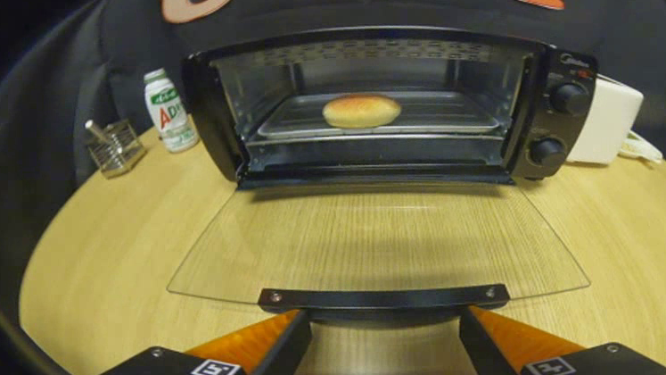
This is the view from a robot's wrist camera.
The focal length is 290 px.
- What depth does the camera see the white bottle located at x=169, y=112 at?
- 16.8 in.
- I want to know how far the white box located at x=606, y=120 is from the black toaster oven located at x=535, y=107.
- 6.5 in.
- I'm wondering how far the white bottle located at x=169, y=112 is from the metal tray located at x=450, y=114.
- 17.0 in.
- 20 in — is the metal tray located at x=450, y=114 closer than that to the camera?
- Yes.
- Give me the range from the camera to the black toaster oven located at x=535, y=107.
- 7.5 in.
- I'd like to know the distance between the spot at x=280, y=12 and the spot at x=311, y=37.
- 25.0 in.
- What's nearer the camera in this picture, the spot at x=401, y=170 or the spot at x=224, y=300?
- The spot at x=224, y=300.
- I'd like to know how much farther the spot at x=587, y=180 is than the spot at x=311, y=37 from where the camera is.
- 2.5 in.
